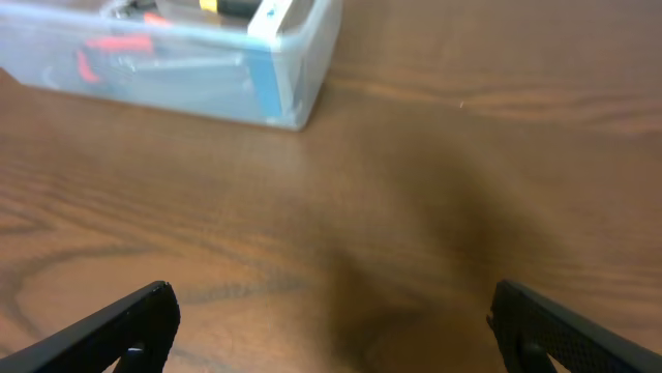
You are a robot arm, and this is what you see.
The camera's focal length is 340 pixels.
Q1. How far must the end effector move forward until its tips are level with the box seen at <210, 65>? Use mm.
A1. Roughly 187 mm

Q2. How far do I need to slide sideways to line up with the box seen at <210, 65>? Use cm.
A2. 8.7 cm to the left

